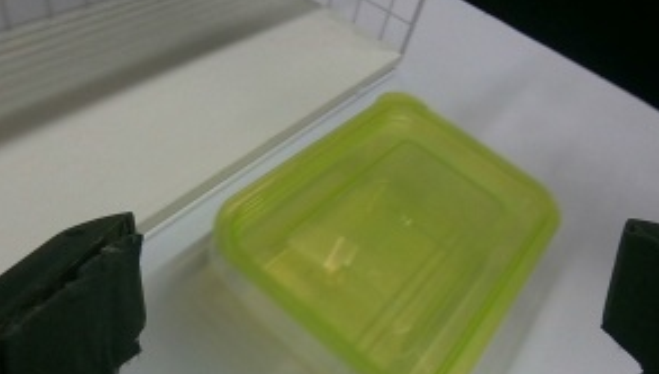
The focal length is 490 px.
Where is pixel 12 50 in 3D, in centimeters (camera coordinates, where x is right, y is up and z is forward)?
(-17.6, 7.5, 27.4)

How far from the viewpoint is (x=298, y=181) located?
0.719 ft

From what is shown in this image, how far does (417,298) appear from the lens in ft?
0.80

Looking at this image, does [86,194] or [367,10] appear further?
[367,10]

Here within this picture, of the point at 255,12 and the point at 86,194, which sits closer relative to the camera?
the point at 86,194

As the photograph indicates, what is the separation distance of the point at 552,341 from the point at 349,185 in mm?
136

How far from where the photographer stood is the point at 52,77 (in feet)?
0.88

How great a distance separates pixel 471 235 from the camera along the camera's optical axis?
0.918 ft

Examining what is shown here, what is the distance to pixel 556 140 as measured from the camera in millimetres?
379

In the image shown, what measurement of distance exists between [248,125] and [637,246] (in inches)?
9.04

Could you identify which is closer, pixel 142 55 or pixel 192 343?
pixel 192 343

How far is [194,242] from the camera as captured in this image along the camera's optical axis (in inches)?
9.32

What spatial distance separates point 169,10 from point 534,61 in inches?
12.71

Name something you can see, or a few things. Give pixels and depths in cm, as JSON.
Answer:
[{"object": "lid", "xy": [480, 321], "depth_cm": 19.2}]

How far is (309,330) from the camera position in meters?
0.17

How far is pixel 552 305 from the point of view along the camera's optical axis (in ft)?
0.87

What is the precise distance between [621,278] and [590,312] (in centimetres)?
21.8

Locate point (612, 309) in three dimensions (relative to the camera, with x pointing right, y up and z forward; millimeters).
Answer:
(49, -21, 83)
